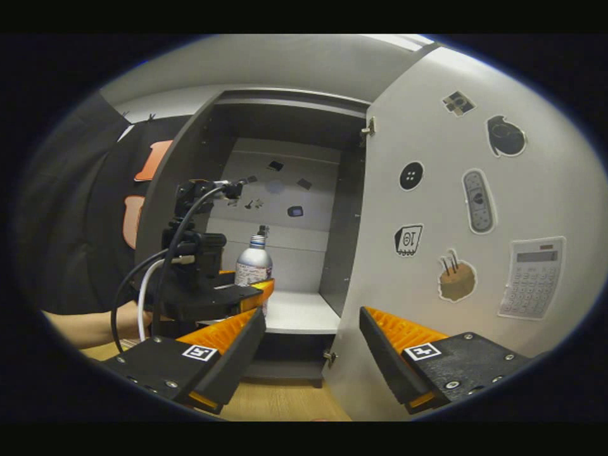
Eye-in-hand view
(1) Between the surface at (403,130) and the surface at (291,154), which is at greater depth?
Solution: the surface at (291,154)
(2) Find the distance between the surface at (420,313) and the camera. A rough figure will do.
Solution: 151 mm
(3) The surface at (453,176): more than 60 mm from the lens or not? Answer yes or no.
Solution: yes
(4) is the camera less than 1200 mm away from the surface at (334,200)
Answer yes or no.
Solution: yes
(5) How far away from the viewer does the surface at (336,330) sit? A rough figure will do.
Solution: 353 mm
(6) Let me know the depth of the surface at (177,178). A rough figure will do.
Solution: 338 mm
